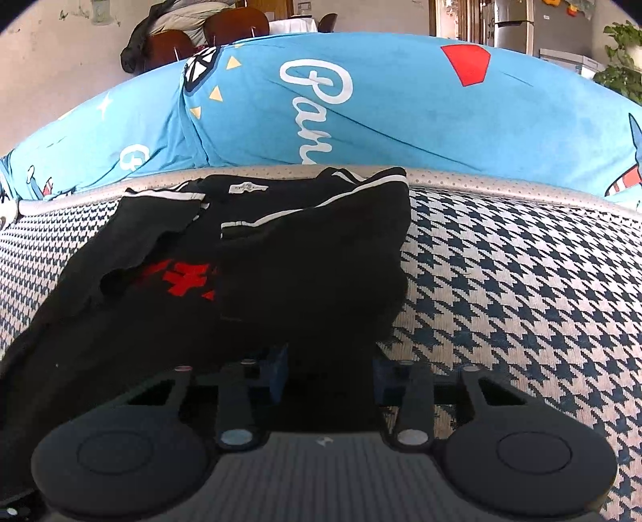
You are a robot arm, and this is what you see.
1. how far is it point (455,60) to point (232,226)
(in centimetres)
About 29.7 centimetres, straight-line.
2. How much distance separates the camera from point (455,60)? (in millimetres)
The camera is 241 millimetres from point (455,60).
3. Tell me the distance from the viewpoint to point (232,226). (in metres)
0.236 metres or so.
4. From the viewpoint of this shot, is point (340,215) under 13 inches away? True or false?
true
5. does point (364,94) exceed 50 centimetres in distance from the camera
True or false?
false
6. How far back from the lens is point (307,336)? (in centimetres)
I'd estimate 16.7 centimetres.
